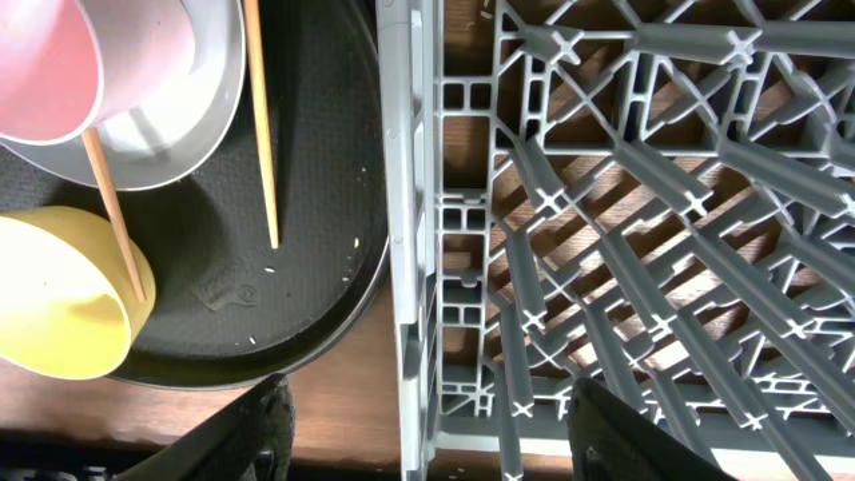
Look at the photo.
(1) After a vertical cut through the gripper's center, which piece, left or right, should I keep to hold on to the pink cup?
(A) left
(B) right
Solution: A
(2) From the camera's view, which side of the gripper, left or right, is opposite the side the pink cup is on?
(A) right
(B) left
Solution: A
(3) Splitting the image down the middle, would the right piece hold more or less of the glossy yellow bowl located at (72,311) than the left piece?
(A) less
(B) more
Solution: A
